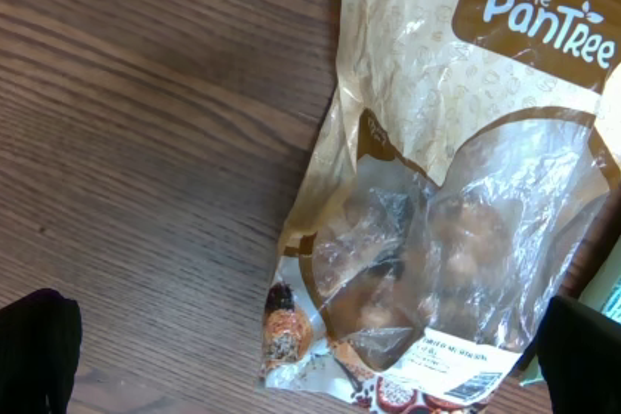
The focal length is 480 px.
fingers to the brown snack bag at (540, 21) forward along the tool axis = 90 millimeters.
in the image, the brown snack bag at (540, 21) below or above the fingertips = Above.
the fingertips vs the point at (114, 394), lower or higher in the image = Higher.
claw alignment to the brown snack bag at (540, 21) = 80 millimeters to the right / 41 millimeters up.
